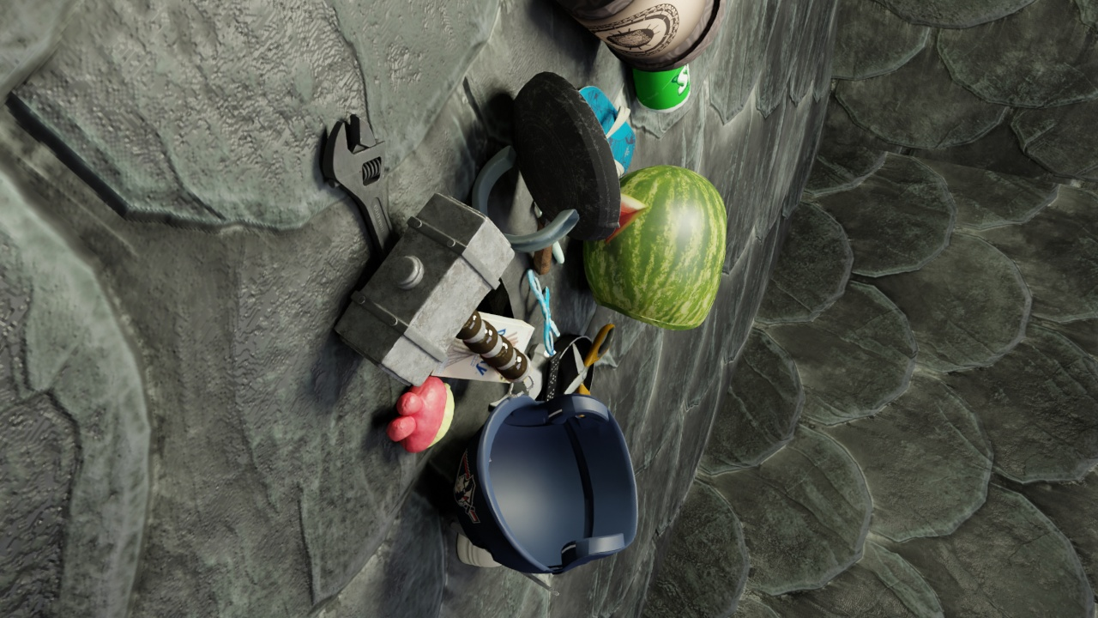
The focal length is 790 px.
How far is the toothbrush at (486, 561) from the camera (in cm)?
109.0
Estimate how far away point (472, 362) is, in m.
0.95
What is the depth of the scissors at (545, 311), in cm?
112.9
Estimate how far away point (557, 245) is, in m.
1.12
